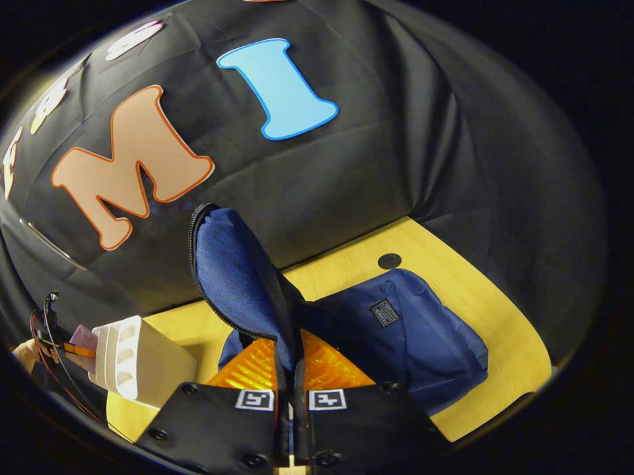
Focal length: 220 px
- depth from camera for the spot at (473, 225)
(Unit: metres)
- 0.540 m.
- Which is closer to where the photo was taken from, the spot at (210, 334) or the spot at (255, 299)?
- The spot at (255, 299).
- Is the camera more than 0.7 m away from the spot at (149, 243)? True or false?
- False.
- farther from camera: the spot at (409, 235) or the spot at (298, 336)?
- The spot at (409, 235).
